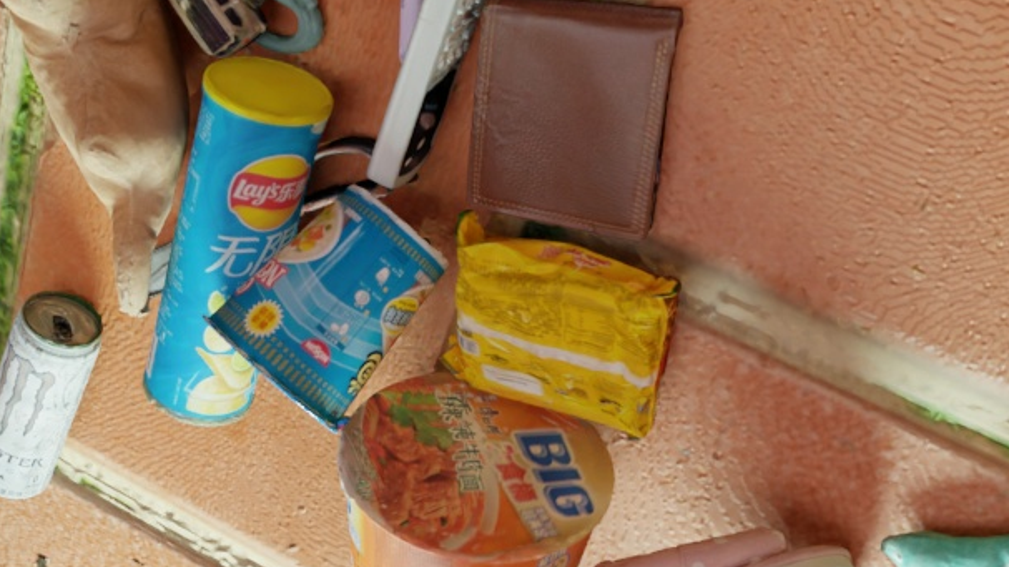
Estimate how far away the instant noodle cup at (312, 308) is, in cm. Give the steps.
Edges: (409, 226), (268, 380)
True span across the view ≈ 11.3 cm
Apparent span = √((409 - 268)² + (380 - 226)²) = 209 px
Focal length ≈ 1530 px
Distance from the camera = focal length × true span / apparent span = 1530 × 11.3 / 209 = 82.7 cm
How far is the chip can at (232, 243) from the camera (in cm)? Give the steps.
Edges: (276, 59), (178, 418)
True span across the view ≈ 21.3 cm
Apparent span = √((276 - 178)² + (418 - 59)²) = 372 px
Distance from the camera = focal length × true span / apparent span = 1530 × 21.3 / 372 = 87.6 cm
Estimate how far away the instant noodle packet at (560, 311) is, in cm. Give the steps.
Edges: (456, 294), (666, 360)
True span across the view ≈ 11.9 cm
Apparent span = √((666 - 456)² + (360 - 294)²) = 220 px
Distance from the camera = focal length × true span / apparent span = 1530 × 11.9 / 220 = 82.8 cm
